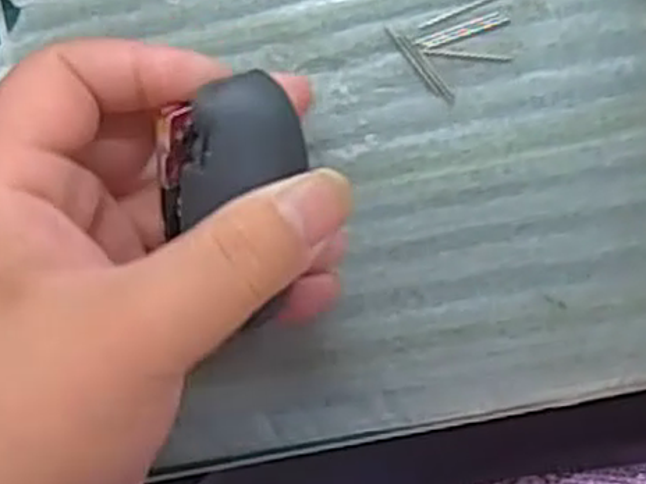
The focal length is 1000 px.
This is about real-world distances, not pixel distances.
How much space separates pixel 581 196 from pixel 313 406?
0.095 metres

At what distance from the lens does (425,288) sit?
29.0cm

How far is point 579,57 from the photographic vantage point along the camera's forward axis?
0.285 m

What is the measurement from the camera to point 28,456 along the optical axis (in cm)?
20.4

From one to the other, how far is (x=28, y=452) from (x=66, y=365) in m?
0.020

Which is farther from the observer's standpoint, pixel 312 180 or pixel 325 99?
pixel 325 99

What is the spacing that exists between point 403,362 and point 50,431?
0.118 metres

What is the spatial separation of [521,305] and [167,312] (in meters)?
0.117

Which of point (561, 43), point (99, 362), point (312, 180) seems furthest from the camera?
point (561, 43)

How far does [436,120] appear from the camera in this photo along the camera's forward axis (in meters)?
0.290

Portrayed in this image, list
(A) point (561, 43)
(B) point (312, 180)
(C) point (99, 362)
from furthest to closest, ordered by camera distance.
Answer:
(A) point (561, 43) → (B) point (312, 180) → (C) point (99, 362)

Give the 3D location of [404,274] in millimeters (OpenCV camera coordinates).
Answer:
(23, 9, 290)

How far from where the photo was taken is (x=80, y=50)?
234 millimetres

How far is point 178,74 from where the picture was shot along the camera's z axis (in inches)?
9.41

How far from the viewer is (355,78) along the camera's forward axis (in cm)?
29.0

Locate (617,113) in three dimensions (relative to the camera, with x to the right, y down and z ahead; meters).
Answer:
(0.080, -0.036, 0.284)

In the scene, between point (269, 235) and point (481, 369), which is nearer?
point (269, 235)

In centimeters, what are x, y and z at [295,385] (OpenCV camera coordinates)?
(-0.8, 4.1, 29.2)

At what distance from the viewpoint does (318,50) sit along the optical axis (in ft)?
0.949

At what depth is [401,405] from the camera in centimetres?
29.3

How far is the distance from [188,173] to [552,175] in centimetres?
10.8

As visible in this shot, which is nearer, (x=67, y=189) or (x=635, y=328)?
(x=67, y=189)

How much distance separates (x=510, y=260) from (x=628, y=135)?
4.7 cm
